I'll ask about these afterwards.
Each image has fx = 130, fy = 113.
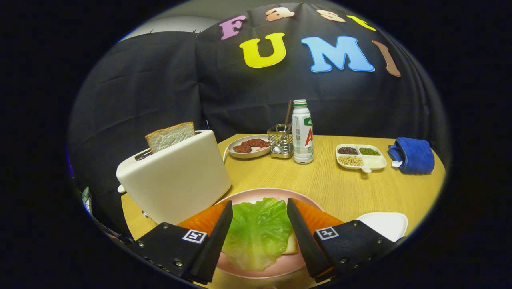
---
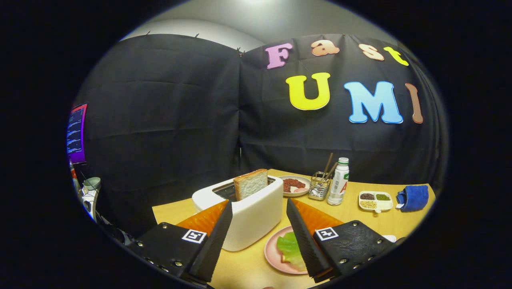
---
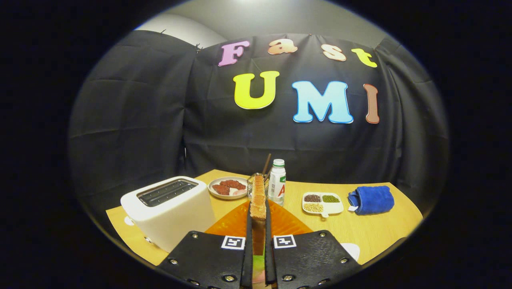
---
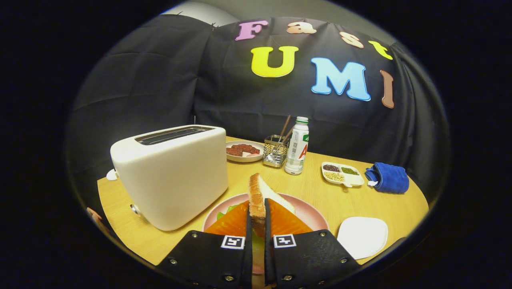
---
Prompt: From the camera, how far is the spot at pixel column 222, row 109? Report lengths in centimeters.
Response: 86.9cm

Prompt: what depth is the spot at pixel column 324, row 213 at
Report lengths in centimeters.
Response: 23.4cm

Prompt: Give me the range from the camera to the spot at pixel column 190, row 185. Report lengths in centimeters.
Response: 18.4cm

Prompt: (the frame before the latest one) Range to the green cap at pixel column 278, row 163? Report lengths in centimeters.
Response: 40.9cm

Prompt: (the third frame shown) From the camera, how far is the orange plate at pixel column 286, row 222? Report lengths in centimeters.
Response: 9.2cm

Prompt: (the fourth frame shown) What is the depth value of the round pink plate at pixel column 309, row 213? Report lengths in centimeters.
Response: 21.8cm

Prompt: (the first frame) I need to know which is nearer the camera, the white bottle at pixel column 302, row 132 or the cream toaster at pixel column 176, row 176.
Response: the cream toaster

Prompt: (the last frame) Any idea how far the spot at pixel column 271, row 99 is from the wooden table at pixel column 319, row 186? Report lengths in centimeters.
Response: 61.9cm

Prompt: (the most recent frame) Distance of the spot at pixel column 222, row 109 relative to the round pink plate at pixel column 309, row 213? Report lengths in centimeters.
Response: 88.5cm

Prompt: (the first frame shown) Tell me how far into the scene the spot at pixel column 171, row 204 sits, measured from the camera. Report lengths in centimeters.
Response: 16.6cm

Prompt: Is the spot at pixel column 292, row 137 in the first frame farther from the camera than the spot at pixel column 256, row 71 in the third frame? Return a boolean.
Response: false

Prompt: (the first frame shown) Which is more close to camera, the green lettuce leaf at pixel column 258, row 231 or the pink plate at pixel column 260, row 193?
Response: the green lettuce leaf

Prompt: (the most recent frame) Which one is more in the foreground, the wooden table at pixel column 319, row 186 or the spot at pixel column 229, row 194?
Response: the spot at pixel column 229, row 194

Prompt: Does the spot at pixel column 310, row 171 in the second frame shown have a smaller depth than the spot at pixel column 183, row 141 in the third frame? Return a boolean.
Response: true

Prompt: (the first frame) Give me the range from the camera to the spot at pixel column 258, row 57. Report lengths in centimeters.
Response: 62.9cm

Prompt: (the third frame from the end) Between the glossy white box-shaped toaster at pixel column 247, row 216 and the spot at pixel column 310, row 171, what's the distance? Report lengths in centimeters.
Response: 68.5cm

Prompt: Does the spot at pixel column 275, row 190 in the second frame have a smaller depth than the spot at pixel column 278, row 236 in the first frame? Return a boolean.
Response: false

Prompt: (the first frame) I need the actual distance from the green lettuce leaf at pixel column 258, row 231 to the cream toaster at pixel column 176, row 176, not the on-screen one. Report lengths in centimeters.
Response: 15.8cm

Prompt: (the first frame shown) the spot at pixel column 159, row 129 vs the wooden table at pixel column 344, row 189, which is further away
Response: the spot at pixel column 159, row 129

